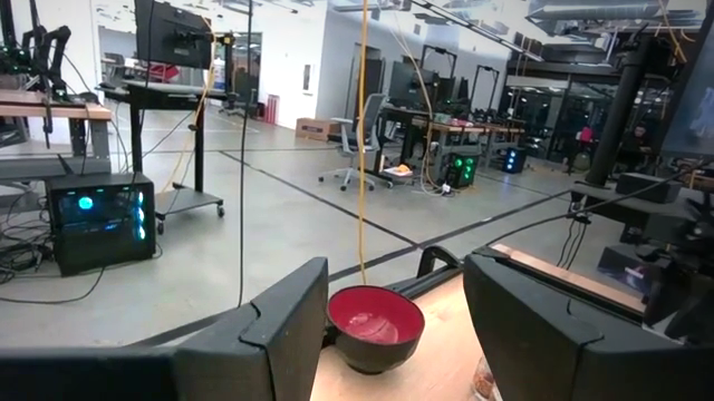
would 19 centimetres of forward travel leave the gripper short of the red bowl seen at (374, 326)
Yes.
